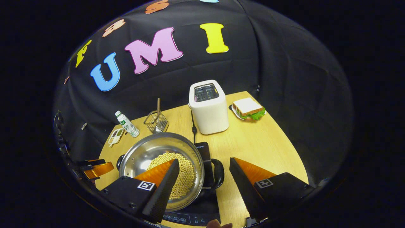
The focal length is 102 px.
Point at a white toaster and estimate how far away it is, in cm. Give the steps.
Position in the image: (209, 106)
Edge pixels: (191, 110), (226, 103)
Span in the image = sqrt((226 - 191)**2 + (110 - 103)**2) = 36 px
Actual span ~ 11.8 cm
Distance = focal length * actual span / span in the image = 102 * 11.8 / 36 = 33.4 cm
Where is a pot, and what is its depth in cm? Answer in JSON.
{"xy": [142, 150], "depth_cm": 28.9}
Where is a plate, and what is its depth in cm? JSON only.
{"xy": [235, 112], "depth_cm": 45.4}
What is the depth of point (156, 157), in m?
0.298
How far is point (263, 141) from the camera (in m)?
0.311
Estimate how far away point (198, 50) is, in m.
0.576
